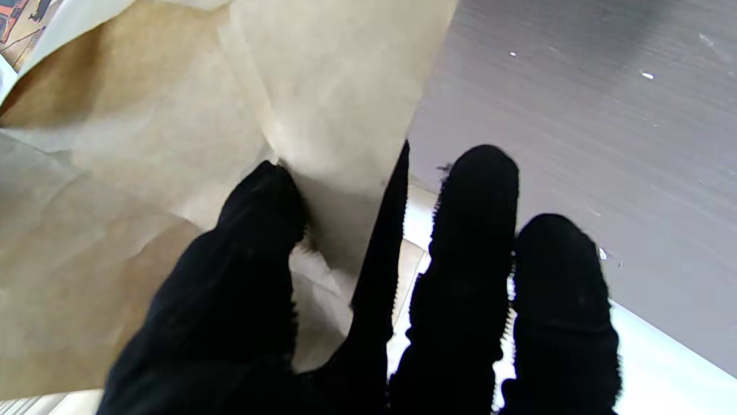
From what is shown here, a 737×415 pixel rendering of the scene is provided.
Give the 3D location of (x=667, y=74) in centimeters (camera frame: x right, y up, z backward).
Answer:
(13.0, 5.8, -18.4)

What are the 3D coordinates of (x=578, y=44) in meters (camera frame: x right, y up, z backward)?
(0.101, 0.078, -0.199)

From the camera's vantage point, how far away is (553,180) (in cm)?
31.2

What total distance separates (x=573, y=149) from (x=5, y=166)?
297 mm

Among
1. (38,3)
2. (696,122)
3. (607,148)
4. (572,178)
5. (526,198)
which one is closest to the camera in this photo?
(696,122)

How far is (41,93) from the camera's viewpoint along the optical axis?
0.142 meters

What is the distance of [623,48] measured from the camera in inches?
7.33

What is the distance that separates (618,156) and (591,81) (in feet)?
0.191

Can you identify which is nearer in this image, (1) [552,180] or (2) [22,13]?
(1) [552,180]

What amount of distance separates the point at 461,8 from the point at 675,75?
0.107 metres

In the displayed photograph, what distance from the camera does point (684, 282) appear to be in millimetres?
310

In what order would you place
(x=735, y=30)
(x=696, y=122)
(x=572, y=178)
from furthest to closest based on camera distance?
1. (x=572, y=178)
2. (x=696, y=122)
3. (x=735, y=30)

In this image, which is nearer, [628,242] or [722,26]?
[722,26]

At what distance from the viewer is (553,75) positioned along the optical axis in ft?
0.741

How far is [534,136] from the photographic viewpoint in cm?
28.1

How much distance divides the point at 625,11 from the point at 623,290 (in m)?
0.297

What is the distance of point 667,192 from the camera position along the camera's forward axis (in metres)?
0.245

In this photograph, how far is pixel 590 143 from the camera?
0.252 m

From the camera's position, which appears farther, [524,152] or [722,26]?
[524,152]

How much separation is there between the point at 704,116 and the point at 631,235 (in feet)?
0.454

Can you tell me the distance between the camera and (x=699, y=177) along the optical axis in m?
0.220

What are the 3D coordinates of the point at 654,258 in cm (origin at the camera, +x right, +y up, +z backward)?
(21.1, -3.8, -31.2)

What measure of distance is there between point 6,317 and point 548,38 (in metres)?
0.251
